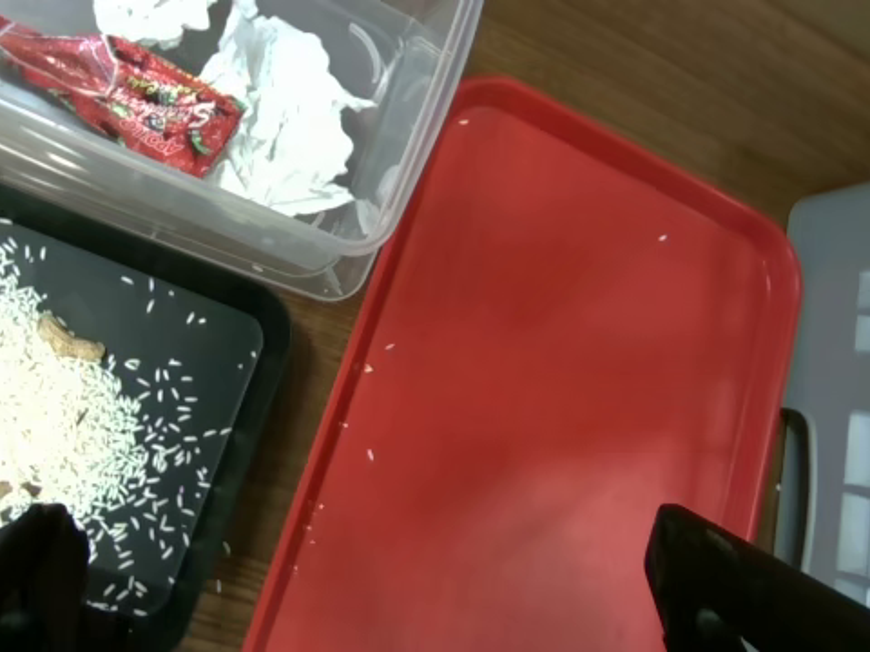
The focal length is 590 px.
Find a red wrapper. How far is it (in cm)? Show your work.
Location: (131, 93)
Edge pixels: (78, 113), (120, 39)
Size in pixels = √((120 - 78)² + (113 - 39)²) = 85 px
Physical size ≈ 4.4 cm
Distance from the camera = focal length · physical size / size in pixels = 590 · 4.4 / 85 = 30.5 cm
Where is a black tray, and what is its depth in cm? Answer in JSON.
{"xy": [234, 352], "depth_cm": 31.9}
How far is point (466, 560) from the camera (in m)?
0.342
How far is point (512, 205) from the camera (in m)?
0.376
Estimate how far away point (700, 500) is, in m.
0.392
